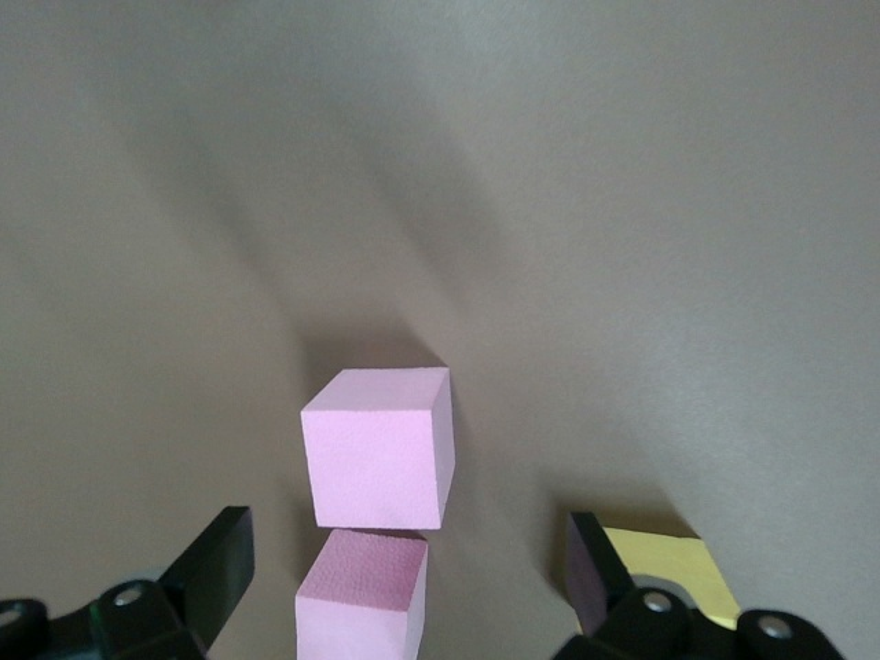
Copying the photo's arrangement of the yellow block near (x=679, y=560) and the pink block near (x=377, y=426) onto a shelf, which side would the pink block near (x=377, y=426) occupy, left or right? Left
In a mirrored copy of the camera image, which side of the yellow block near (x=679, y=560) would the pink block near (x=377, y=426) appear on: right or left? Right
